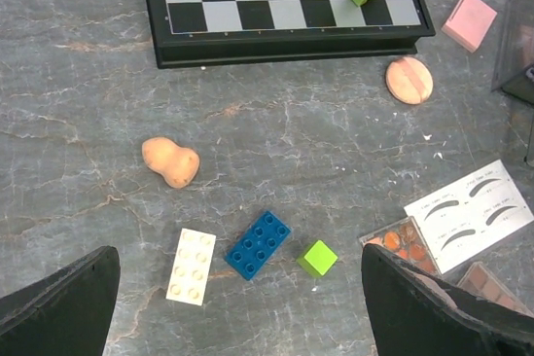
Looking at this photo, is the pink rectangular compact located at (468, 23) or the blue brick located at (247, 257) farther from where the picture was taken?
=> The pink rectangular compact is further.
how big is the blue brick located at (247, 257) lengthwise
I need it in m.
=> I'd say 0.064 m.
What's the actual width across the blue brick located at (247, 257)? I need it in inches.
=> I'd say 1.3 in.
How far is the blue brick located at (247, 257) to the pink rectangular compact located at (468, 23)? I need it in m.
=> It comes to 0.421 m.
